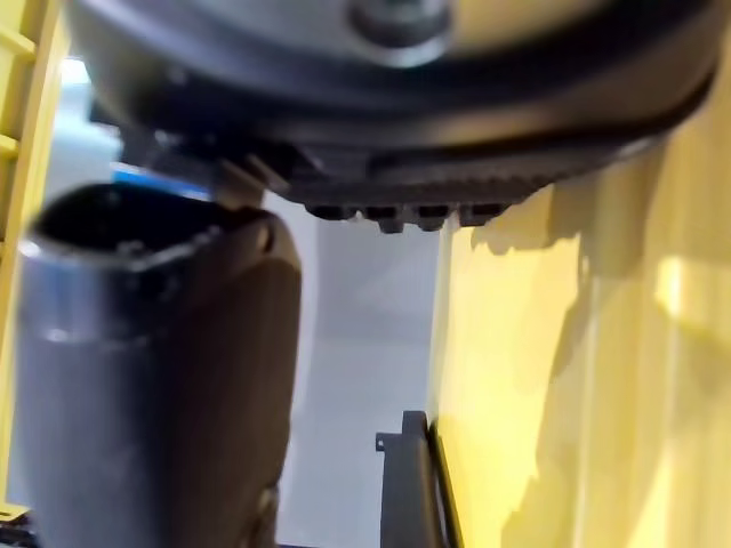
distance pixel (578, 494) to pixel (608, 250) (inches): 2.3
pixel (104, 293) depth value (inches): 1.8
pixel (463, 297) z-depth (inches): 6.8
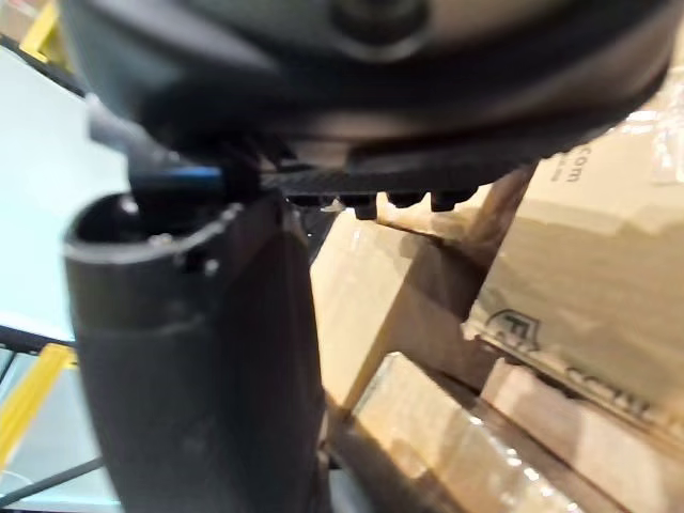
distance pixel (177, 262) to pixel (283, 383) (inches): 1.2
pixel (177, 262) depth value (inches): 1.7
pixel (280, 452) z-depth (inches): 2.5
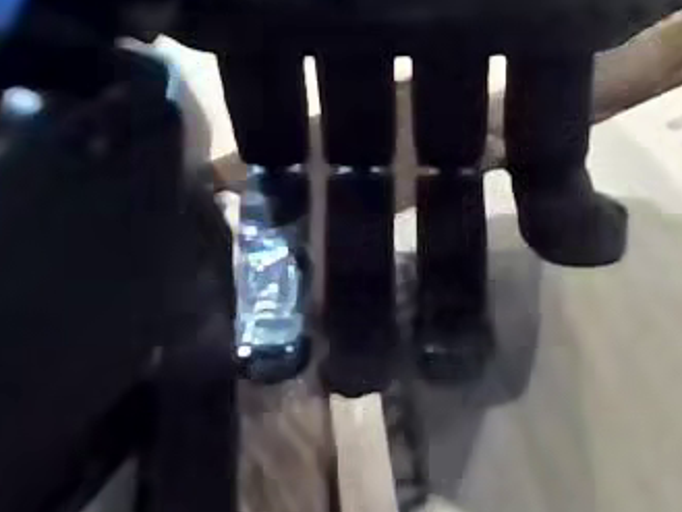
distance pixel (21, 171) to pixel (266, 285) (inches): 2.0
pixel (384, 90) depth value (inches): 4.4
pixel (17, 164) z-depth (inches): 2.5
